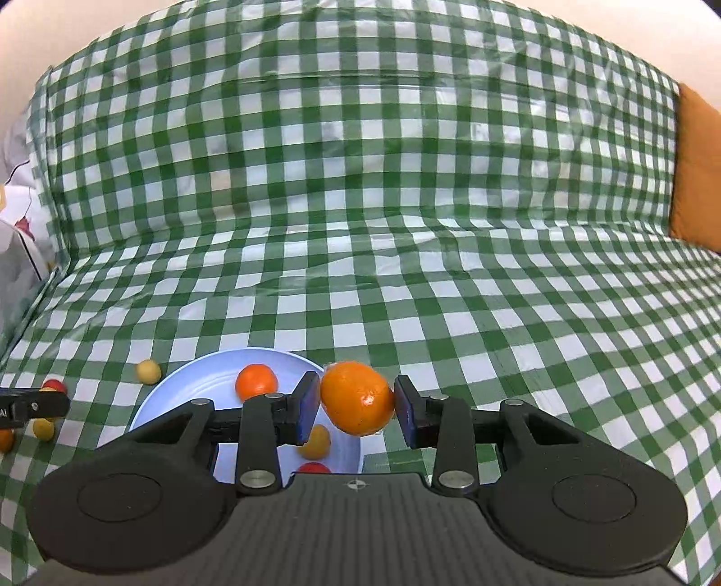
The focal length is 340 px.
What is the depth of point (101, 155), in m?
0.41
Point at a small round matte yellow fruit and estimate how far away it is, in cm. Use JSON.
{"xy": [316, 448], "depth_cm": 23.4}
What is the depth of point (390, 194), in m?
0.53
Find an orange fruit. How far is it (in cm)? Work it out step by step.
Location: (356, 397)
Edge pixels: (327, 413), (386, 381)
Apparent span = sqrt((386 - 327)**2 + (413 - 381)**2) = 67 px
True span ~ 2.8 cm
Depth = focal length * true span / apparent span = 340 * 2.8 / 67 = 14.2 cm
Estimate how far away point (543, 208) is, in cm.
54.5
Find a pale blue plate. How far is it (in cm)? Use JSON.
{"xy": [208, 377], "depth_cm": 29.2}
